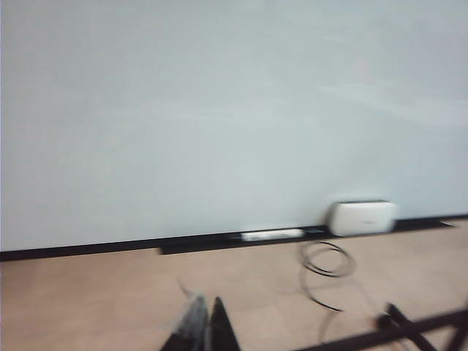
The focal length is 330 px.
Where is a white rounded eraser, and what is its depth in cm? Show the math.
Pixel: (362, 218)
Endpoints: (326, 220), (395, 217)
Apparent size = √((395 − 326)² + (220 − 217)²) = 69 px
Physical size ≈ 13.2 cm
Distance = focal length × physical size ÷ apparent size = 330 × 13.2 ÷ 69 = 63.1 cm
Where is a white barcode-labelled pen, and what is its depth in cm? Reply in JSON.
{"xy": [272, 235], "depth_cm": 56.5}
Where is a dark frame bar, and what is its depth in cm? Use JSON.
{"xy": [409, 329], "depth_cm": 86.5}
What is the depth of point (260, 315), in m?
1.260
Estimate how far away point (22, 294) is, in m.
1.226
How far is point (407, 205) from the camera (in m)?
0.662
